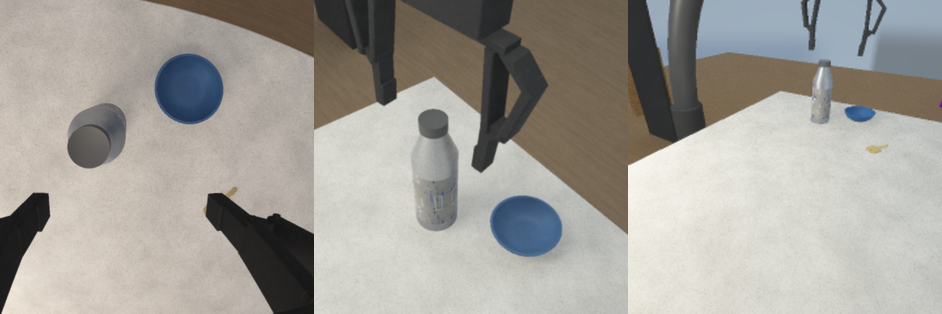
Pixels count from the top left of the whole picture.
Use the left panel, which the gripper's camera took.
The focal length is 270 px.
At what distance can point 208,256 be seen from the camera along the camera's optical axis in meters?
0.399

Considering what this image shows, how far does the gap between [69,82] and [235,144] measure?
235 mm

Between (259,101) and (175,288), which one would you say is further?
(175,288)

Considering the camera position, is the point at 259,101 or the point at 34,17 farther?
the point at 259,101

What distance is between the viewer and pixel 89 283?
0.390 metres

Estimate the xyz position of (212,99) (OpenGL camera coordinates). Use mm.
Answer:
(71, 72, -330)

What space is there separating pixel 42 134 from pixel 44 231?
144 mm

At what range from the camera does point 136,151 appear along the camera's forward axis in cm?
34.9

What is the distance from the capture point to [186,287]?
41.0cm

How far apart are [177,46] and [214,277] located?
354 mm

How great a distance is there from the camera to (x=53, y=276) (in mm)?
382

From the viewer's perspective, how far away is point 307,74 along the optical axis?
0.350m

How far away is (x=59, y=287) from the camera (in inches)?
15.27

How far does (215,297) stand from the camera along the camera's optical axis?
0.423m

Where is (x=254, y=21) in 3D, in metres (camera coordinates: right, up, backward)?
(0.495, 0.648, -1.155)

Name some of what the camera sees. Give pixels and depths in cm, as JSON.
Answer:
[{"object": "bottle", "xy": [94, 138], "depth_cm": 18.1}, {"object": "bowl", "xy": [188, 88], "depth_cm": 33.4}]

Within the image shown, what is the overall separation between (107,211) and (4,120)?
189mm
